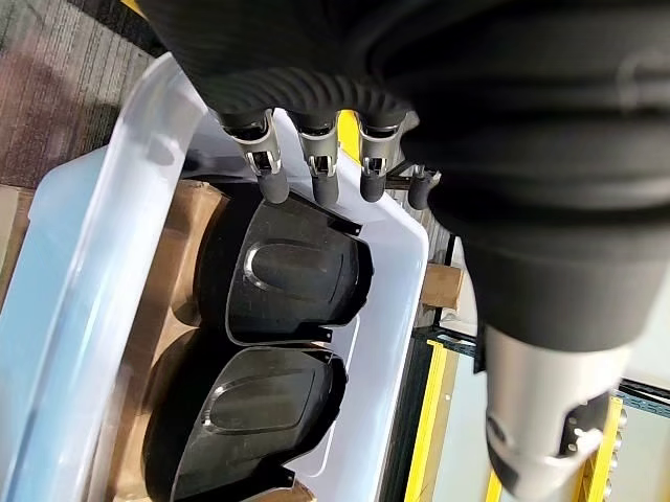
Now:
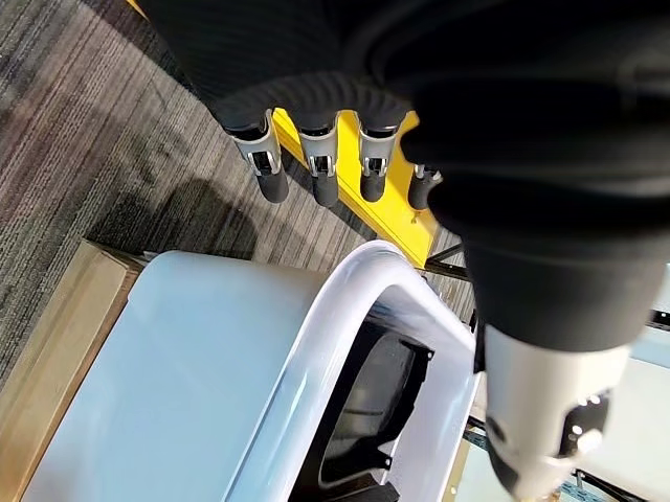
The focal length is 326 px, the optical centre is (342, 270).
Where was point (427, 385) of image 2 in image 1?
[376, 278]
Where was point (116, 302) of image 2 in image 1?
[17, 228]
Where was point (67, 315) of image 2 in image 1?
out of view
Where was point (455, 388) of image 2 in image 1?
[404, 277]
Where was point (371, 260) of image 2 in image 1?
hidden
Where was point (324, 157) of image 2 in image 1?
on the gripper
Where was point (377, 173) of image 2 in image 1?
on the gripper
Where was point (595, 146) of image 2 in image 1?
on the gripper
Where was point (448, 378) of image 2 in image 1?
[396, 268]
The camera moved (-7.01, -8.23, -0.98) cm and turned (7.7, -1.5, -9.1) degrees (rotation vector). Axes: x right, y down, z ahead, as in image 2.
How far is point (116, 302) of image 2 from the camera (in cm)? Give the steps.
Match in image 1: (17, 228)
Lens distortion: small
Without the rotation = (17, 228) rotated by (-7.7, 1.5, 9.1) degrees = (46, 224)
Shift in y = 224 - 302 = -78 px
Pixels from centre = 224 - 270 = -46 px
Depth = (focal length * move down - pixels from centre * move ahead) / shift = (326 * (-8.23) - (-46) * (-0.98)) / (-78) = (-2682.98 - 45.08) / (-78) = -2728.06 / (-78) = 35.0 cm
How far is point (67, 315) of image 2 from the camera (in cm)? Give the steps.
Match in image 1: out of view, so can't triangulate
Depth: about 38.4 cm
